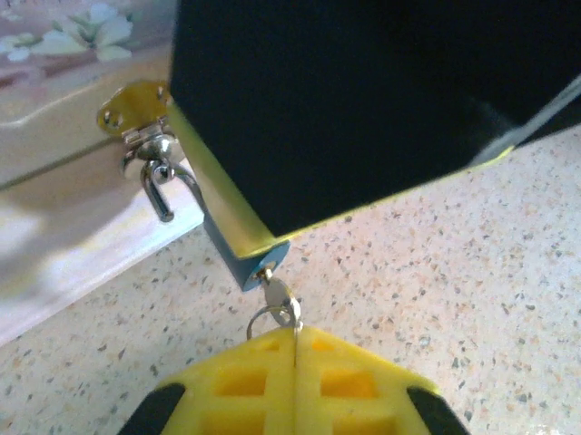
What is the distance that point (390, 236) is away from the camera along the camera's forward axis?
16.7cm

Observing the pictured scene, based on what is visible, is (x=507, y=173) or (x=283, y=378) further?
(x=507, y=173)

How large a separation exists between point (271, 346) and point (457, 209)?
13.6 centimetres

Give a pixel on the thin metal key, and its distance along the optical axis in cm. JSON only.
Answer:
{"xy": [280, 293], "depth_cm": 10.2}

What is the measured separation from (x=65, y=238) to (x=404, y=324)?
0.128m

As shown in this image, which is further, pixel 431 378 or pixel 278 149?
pixel 431 378

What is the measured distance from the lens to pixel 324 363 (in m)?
0.071

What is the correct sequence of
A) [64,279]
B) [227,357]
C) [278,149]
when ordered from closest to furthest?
[278,149]
[227,357]
[64,279]

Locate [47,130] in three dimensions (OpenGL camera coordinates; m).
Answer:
(-0.058, 0.021, -0.084)

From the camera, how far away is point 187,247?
0.157 meters

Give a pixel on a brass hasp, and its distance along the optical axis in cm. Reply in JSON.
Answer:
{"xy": [132, 107], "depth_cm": 9.4}

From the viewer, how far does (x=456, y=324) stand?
0.478 ft

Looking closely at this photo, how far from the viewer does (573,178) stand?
7.66 inches

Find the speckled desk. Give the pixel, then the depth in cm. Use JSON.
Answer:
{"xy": [453, 272], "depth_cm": 15.9}

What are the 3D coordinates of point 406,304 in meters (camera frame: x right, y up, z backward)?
(0.049, -0.037, -0.149)

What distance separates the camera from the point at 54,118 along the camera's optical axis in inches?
3.28

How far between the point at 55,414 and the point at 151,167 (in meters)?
0.093

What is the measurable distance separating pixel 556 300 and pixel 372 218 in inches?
3.44

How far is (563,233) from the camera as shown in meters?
0.174

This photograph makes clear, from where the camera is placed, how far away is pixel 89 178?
10.1cm
